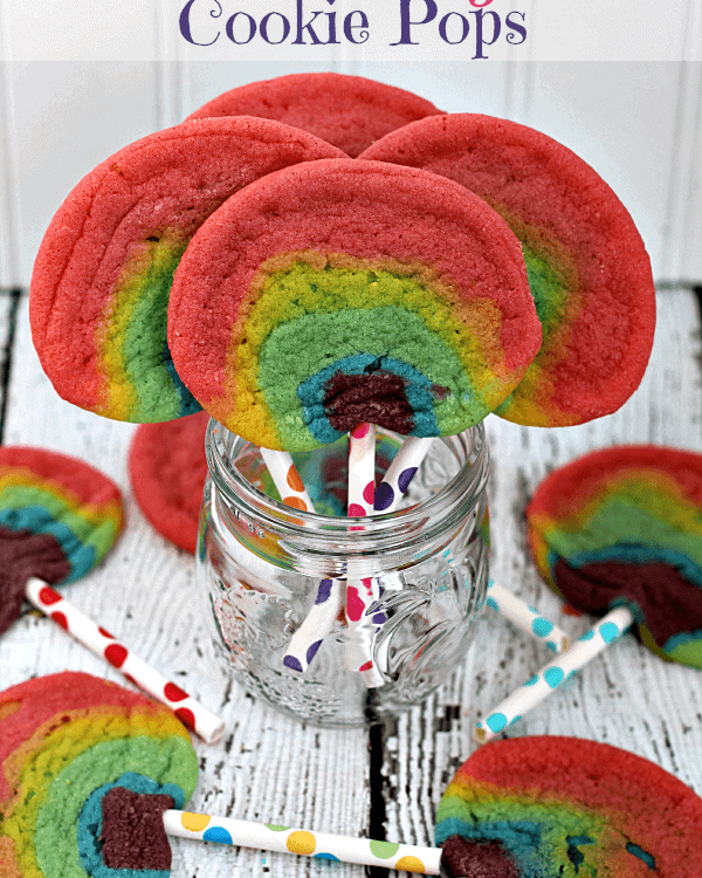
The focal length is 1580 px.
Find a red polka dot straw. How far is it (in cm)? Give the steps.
Position in the image: (124, 662)
Edges: (28, 584), (220, 736)
Apparent span = √((220 − 28)² + (736 − 584)²) = 245 px
Real span ≈ 6.8 cm
Depth = focal length × real span ÷ apparent span = 1580 × 6.8 ÷ 245 = 43.9 cm
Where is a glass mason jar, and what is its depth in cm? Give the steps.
Position in the image: (321, 547)
Edges: (199, 584), (487, 561)
Apparent span = √((487 − 199)² + (584 − 561)²) = 289 px
Real span ≈ 7.5 cm
Depth = focal length × real span ÷ apparent span = 1580 × 7.5 ÷ 289 = 41.0 cm
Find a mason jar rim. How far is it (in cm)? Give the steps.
Position in the image: (348, 526)
Edges: (221, 495), (476, 500)
Apparent span = √((476 − 221)² + (500 − 495)²) = 255 px
Real span ≈ 6.3 cm
Depth = focal length × real span ÷ apparent span = 1580 × 6.3 ÷ 255 = 39.0 cm
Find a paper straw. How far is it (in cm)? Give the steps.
Position in the image: (356, 583)
Edges: (360, 424), (367, 686)
Apparent span = √((367 − 360)² + (686 − 424)²) = 262 px
Real span ≈ 6.6 cm
Depth = focal length × real span ÷ apparent span = 1580 × 6.6 ÷ 262 = 39.8 cm
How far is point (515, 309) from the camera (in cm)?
36.5
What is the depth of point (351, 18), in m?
0.512
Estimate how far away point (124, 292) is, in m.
0.369
